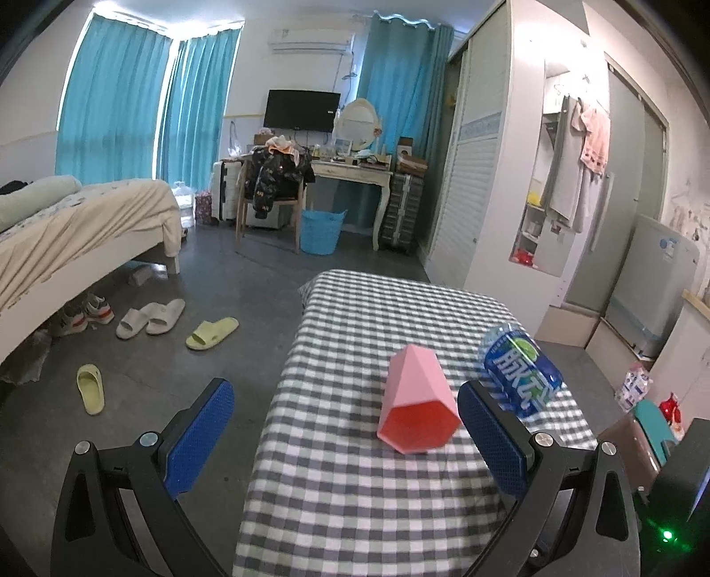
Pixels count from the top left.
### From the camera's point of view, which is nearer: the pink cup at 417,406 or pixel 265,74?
Should be the pink cup at 417,406.

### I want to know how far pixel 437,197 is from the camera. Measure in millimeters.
It's 2127 millimeters away.

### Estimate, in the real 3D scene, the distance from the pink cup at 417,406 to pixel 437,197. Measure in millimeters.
I'd say 2293 millimeters.

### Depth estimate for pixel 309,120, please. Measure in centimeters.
About 225.4 centimeters from the camera.

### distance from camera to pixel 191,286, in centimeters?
Close to 138.7 centimeters.

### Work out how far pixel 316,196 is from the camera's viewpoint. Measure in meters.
Around 2.615 meters.

